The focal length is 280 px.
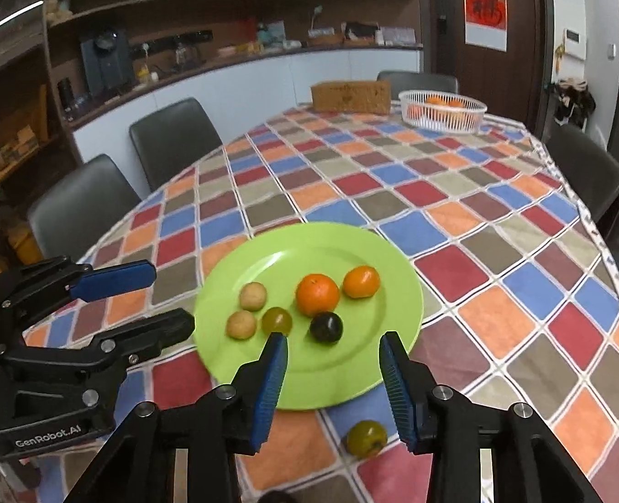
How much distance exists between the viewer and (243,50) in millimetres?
1595

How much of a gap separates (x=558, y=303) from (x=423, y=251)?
0.18 m

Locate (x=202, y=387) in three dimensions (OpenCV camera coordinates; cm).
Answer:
(-9.7, 11.8, 21.5)

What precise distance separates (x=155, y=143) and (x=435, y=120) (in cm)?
96.9

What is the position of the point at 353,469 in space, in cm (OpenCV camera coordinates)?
(2.7, 15.2, 15.2)

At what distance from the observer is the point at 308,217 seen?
1.269ft

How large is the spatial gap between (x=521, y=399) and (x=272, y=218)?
370mm

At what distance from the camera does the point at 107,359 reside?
86mm

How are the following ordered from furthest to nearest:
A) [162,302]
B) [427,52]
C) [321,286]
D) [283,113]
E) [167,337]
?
[427,52] → [283,113] → [162,302] → [321,286] → [167,337]

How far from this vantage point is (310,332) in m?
0.23

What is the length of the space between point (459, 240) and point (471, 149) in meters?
0.36

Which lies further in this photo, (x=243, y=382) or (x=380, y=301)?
(x=380, y=301)

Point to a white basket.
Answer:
(441,111)

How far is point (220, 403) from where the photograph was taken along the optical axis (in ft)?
0.23

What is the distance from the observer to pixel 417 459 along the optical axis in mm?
148

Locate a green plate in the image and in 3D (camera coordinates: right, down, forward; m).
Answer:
[352, 360], at (0.033, 0.086, 0.208)

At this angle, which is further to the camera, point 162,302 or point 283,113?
point 283,113

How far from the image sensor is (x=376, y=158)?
518 mm

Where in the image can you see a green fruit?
(366, 438)

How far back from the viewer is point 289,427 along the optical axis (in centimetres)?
18.3
